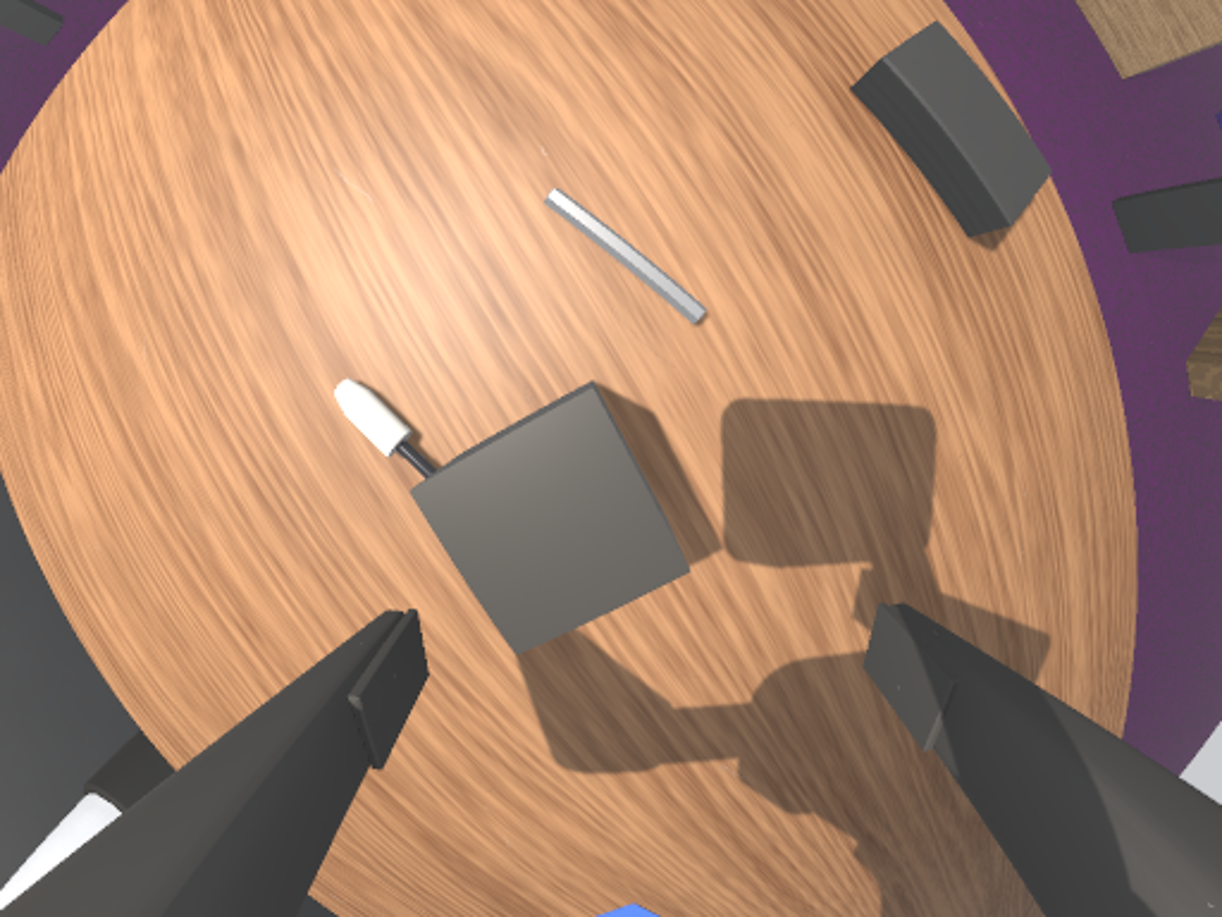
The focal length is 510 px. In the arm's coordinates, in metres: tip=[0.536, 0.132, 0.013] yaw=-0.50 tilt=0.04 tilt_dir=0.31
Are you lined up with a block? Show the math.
Block: pixel (552, 521)
Where the gripper would land: (635, 560)
Error right in the image ≈ -0.021 m
Error up in the image ≈ 0.026 m
Image right, in the arm's axes = (cos(yaw), sin(yaw)) = (cos(-0.50), sin(-0.50)) = (0.878, -0.479)
Image up, in the arm's axes = (-sin(yaw), cos(yaw)) = (0.479, 0.878)
Move = error right · image right + error up · image up = -0.021 · (0.878, -0.479) + 0.026 · (0.479, 0.878) = (-0.006, 0.033) m
New position = tip + move = (0.536, 0.132) + (-0.006, 0.033) = (0.530, 0.165) m
Distance to move = √((-0.006)² + 0.033²) = 0.034 m
Lined up (within 0.02 m)? 0.034 ≥ 0.02, so no
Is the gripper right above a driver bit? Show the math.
Driver bit: pixel (626, 254)
Where the gripper would land: (635, 560)
Error right in the image ≈ -0.004 m
Error up in the image ≈ 0.087 m
Image right, in the arm's axes = (cos(yaw), sin(yaw)) = (cos(-0.50), sin(-0.50)) = (0.878, -0.479)
Image up, in the arm's axes = (-sin(yaw), cos(yaw)) = (0.479, 0.878)
Move = error right · image right + error up · image up = -0.004 · (0.878, -0.479) + 0.087 · (0.479, 0.878) = (0.038, 0.078) m
New position = tip + move = (0.536, 0.132) + (0.038, 0.078) = (0.574, 0.210) m
Distance to move = √(0.038² + 0.078²) = 0.087 m
Lined up (within 0.02 m)? 0.087 ≥ 0.02, so no
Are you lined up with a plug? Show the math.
Plug: pixel (380, 423)
Where the gripper would land: (635, 560)
Error right in the image ≈ -0.071 m
Error up in the image ≈ 0.042 m
Image right, in the arm's axes = (cos(yaw), sin(yaw)) = (cos(-0.50), sin(-0.50)) = (0.878, -0.479)
Image up, in the arm's axes = (-sin(yaw), cos(yaw)) = (0.479, 0.878)
Move = error right · image right + error up · image up = -0.071 · (0.878, -0.479) + 0.042 · (0.479, 0.878) = (-0.042, 0.071) m
New position = tip + move = (0.536, 0.132) + (-0.042, 0.071) = (0.494, 0.203) m
Distance to move = √((-0.042)² + 0.071²) = 0.082 m
Lined up (within 0.02 m)? 0.082 ≥ 0.02, so no
